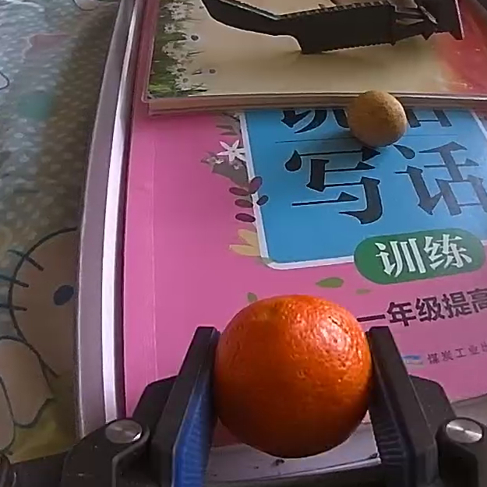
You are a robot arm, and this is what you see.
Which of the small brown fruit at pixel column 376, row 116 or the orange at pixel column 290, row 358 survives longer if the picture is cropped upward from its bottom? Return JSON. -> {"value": "the small brown fruit"}
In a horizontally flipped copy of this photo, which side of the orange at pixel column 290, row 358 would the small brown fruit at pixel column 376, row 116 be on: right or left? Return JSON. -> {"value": "left"}
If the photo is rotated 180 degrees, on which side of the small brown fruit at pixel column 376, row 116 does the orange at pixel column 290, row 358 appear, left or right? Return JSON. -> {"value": "right"}
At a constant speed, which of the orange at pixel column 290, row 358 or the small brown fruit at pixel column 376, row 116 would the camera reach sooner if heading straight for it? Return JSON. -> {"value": "the orange"}
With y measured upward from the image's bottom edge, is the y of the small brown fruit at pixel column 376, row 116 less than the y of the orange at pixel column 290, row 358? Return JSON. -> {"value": "no"}
